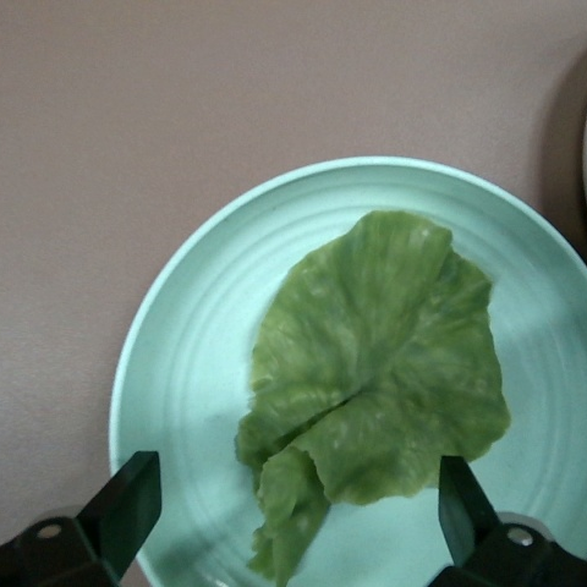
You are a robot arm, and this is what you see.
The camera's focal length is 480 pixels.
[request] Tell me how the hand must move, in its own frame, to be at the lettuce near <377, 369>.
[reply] 2.9 cm to the right, 3.1 cm up and 2.9 cm forward
